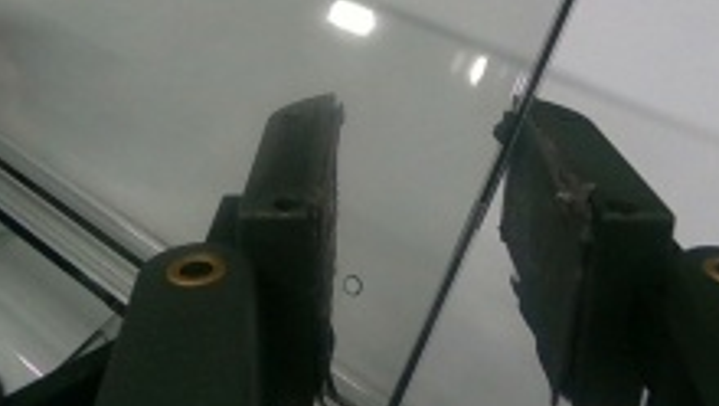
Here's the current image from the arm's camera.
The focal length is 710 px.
> dist the point at (x=318, y=171) to the point at (x=616, y=342)? Give it in cm. Tell me briefly.
approx 3.7 centimetres
> How far back from the lens is the point at (x=312, y=286)? Give it in cm. Tell me briefly.
About 7.6 centimetres.
> Along the viewing direction, how far away is the point at (x=616, y=342)? Give it in cm. Tell me briefly.
Close to 7.9 centimetres.
